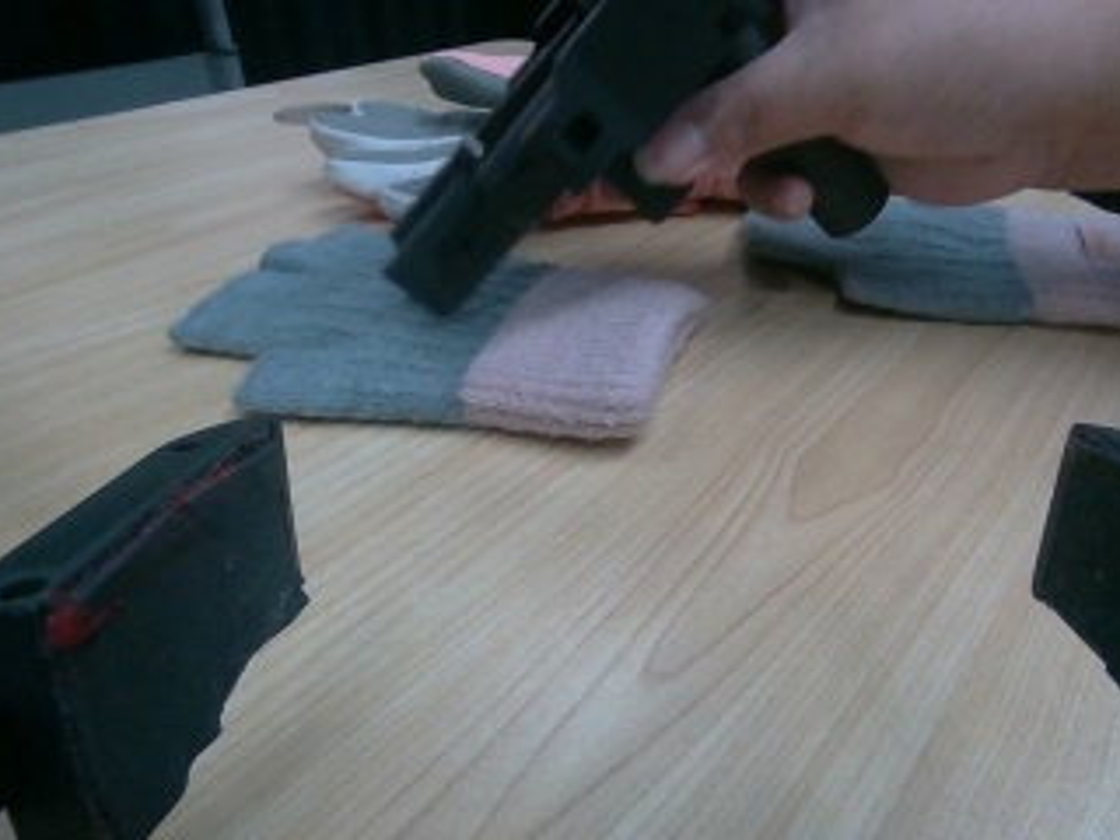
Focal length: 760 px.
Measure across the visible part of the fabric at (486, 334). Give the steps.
True size ≈ 15.6 cm
Endpoints: (192, 311), (677, 350)
Size in the image = √((677 − 192)² + (350 − 311)²) = 487 px
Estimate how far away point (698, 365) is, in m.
0.242
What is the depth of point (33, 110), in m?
1.211
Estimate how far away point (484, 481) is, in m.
0.195
